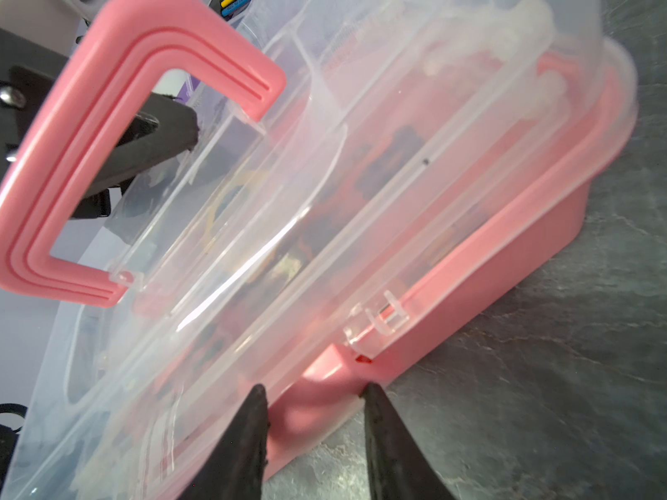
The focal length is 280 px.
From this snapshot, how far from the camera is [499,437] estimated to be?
12.8cm

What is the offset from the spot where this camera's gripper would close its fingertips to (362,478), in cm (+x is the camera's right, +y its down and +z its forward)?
(2.1, 6.5, 5.7)

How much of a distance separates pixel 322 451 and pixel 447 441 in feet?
0.24

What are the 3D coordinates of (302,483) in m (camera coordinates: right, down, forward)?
(-0.019, 0.131, 0.171)

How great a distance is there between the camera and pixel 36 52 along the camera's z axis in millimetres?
81

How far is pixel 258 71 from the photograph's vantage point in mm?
85

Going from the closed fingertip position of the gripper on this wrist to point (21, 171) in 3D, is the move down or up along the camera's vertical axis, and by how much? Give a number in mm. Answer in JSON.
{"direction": "up", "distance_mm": 69}

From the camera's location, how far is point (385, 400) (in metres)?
0.09

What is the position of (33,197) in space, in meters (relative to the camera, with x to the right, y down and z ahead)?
(-0.086, -0.014, 0.073)

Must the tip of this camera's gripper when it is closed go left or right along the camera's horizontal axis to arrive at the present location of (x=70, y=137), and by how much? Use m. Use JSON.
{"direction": "left", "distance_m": 0.065}

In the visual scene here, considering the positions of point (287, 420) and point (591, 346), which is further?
point (591, 346)

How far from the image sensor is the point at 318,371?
0.09 metres

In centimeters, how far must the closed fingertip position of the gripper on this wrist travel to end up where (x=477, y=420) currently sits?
8.4

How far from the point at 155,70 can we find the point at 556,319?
0.17 meters

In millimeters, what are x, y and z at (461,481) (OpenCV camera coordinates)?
(55, 95, 130)

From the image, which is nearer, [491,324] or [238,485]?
[238,485]

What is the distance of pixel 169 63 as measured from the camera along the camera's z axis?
0.07 meters

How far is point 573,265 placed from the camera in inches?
5.21

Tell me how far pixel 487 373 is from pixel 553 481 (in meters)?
0.04

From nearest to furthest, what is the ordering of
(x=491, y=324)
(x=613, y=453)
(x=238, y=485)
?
(x=238, y=485), (x=613, y=453), (x=491, y=324)

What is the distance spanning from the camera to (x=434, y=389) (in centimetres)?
14.7

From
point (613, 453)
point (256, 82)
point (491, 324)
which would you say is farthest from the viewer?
point (491, 324)

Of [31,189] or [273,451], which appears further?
[273,451]

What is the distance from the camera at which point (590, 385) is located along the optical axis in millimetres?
118

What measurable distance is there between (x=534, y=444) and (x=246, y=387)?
0.13 m

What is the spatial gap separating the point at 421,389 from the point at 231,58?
15.8cm

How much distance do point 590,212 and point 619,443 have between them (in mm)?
85
